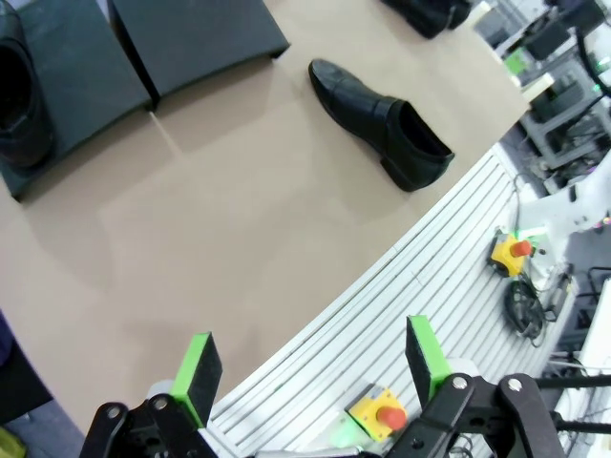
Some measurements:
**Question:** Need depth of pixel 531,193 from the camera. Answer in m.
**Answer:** Relative to the camera, pixel 531,193 sits at a depth of 0.880 m.

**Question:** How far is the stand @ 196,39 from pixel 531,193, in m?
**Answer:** Pixel 531,193 lies at a distance from the stand @ 196,39 of about 0.957 m.

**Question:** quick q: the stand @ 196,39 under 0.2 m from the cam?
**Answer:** no

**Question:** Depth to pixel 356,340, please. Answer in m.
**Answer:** The z-distance from the camera to pixel 356,340 is 0.611 m.

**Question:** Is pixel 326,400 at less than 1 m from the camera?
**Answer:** yes

